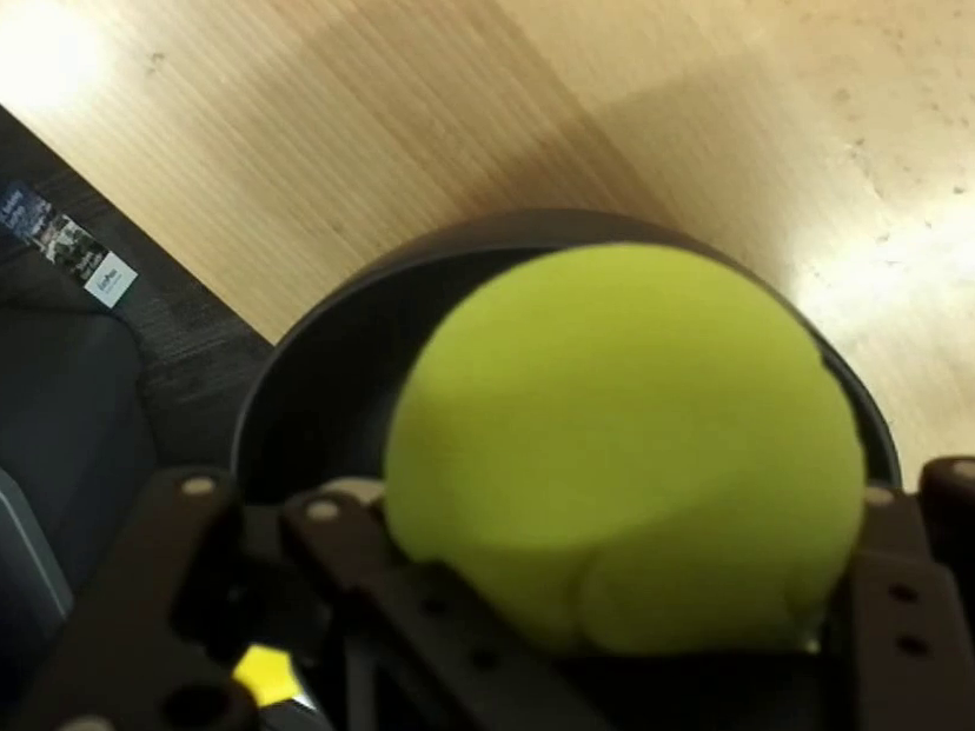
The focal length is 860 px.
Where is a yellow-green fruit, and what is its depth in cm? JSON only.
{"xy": [623, 449], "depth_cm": 10.4}
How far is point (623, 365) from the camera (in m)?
0.107
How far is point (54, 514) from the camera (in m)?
1.006
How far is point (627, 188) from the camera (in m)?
0.239
